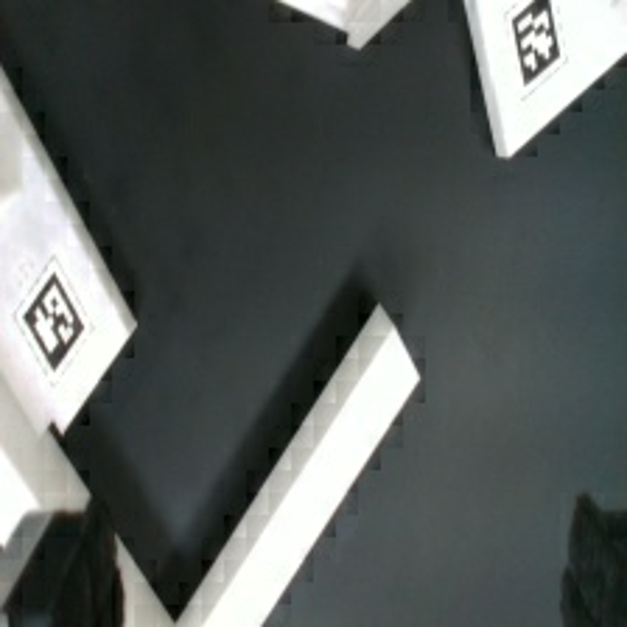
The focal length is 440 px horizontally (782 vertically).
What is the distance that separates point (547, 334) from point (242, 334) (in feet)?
0.562

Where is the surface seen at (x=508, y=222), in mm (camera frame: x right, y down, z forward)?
(104, -26, 242)

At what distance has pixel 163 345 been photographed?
228 mm

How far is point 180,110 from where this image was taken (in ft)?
0.708

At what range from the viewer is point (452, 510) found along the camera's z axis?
0.850 feet

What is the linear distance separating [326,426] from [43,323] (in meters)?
0.136

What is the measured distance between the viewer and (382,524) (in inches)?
10.04

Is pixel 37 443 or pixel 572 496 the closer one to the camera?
pixel 37 443

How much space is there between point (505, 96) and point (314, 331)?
0.383 feet

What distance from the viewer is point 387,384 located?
0.213 m

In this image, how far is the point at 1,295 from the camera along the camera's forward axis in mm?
205

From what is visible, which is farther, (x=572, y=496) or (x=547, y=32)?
(x=572, y=496)

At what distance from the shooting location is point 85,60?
0.208 m

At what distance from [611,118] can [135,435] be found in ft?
0.894

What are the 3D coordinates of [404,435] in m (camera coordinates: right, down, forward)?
(0.049, 0.040, 0.250)

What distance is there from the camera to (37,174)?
20.0cm

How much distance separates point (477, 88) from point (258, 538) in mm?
171

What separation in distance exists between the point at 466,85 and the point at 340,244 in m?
0.080

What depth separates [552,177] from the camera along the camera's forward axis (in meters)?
0.242

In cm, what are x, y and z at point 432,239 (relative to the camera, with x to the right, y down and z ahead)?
(6.2, -2.1, 23.8)
